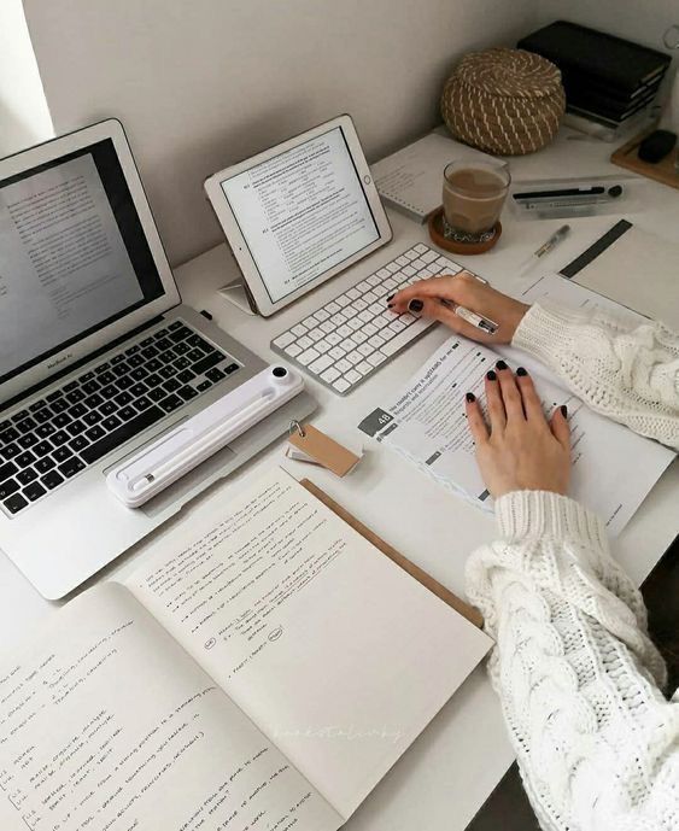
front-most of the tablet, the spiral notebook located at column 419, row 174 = The tablet.
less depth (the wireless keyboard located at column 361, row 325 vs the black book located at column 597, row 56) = The wireless keyboard.
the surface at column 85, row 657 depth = 1.05m.
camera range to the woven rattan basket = 1.57m.
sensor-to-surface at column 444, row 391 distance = 1.29m.
